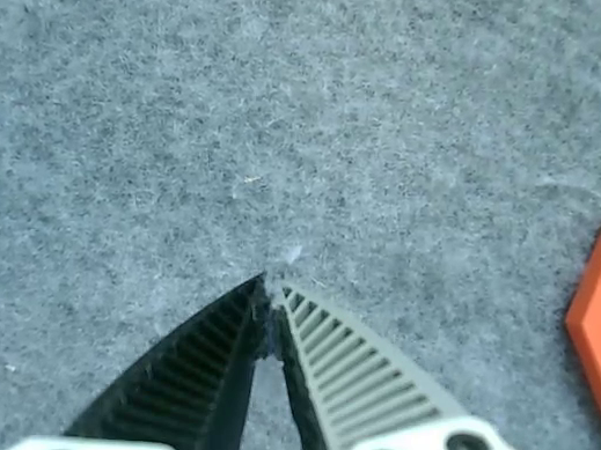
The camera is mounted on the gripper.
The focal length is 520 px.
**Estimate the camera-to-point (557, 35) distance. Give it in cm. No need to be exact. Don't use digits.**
Sixteen centimetres.

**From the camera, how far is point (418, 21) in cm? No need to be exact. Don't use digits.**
Sixteen centimetres.

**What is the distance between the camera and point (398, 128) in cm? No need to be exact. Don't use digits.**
Sixteen centimetres.

